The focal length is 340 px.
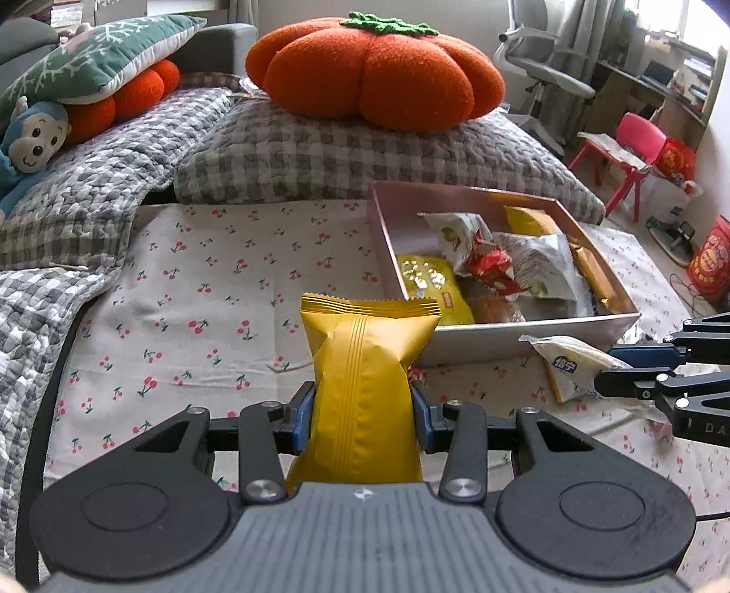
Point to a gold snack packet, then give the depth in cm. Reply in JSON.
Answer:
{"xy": [365, 365], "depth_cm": 13.1}

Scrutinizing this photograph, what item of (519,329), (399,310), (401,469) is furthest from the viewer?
(519,329)

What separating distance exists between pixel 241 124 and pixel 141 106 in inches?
10.39

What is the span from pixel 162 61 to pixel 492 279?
0.709 m

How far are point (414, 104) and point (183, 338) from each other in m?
0.331

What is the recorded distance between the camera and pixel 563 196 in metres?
0.426

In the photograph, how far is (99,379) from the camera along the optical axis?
0.207 metres

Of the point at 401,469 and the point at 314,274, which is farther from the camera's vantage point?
the point at 314,274

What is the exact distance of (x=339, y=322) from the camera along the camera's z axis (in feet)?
0.503

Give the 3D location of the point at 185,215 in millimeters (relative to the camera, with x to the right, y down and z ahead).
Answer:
(-199, -106, 336)

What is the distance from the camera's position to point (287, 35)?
0.334 m

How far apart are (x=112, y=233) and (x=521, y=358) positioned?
39.9 centimetres

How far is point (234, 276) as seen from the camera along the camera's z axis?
0.298 m

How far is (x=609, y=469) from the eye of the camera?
5.5cm

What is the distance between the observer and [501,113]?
1.899ft

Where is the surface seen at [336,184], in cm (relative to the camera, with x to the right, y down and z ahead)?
(-3.0, -14.7, 37.7)

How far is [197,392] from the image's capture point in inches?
8.66

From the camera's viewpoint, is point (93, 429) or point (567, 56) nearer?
point (93, 429)
